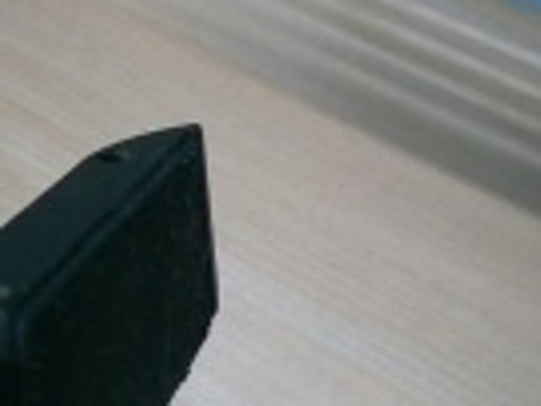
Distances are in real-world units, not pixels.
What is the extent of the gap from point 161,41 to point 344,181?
0.071m

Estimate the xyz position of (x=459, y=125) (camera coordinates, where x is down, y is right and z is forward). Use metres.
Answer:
(-0.019, 0.047, 0.213)

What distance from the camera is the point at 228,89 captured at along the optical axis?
243 mm

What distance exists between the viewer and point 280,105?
23.5 centimetres

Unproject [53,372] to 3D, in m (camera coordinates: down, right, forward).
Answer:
(0.012, -0.015, 0.071)

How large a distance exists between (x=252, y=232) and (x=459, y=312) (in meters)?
0.058

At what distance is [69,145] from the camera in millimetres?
260

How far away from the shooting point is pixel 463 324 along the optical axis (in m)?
0.203

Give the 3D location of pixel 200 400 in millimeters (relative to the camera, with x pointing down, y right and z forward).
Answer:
(48, -15, 229)

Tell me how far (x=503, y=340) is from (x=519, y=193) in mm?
35

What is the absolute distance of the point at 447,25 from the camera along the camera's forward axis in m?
0.219

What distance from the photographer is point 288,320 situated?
0.731 feet

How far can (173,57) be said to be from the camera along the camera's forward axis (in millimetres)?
252

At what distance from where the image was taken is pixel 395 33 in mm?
225

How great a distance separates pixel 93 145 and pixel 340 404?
3.97 inches

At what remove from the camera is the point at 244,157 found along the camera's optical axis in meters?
0.237

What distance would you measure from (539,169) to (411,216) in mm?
34
